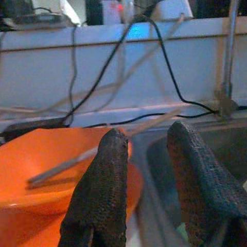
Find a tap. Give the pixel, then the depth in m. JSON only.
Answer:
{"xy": [228, 57], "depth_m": 0.455}

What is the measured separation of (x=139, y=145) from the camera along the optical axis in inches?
16.20

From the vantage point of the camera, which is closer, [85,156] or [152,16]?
[85,156]

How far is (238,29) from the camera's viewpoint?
1.490ft

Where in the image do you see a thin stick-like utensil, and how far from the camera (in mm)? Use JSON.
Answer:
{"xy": [66, 164], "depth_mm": 286}

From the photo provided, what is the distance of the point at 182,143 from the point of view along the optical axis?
3.23 inches

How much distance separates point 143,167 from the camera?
1.070ft

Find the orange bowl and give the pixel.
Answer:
(28, 169)

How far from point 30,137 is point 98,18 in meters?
0.335

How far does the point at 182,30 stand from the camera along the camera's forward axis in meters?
0.456

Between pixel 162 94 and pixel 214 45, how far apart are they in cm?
16.9

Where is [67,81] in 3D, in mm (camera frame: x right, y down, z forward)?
(-131, -98, 492)

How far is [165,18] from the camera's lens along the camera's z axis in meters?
0.438

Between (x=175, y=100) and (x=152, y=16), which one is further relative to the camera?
(x=175, y=100)

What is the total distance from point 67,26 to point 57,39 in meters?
0.035

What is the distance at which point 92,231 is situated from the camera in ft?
0.180

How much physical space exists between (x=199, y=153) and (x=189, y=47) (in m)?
0.474

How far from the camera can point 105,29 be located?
45.2cm

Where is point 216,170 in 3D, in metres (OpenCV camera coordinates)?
(0.029, 0.015, 0.064)

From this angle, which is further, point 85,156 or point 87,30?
point 87,30
